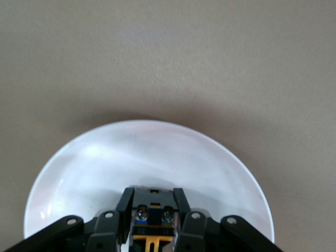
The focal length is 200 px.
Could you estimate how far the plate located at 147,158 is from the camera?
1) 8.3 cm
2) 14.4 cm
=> 2
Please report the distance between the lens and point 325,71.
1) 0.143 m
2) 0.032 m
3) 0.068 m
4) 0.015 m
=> 1
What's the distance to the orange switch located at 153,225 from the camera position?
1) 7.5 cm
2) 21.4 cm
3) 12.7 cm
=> 3
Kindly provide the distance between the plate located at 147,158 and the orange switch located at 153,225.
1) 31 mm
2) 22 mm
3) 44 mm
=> 3
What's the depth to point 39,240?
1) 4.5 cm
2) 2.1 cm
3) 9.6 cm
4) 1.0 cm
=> 3
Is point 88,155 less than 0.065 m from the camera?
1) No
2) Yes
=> 1
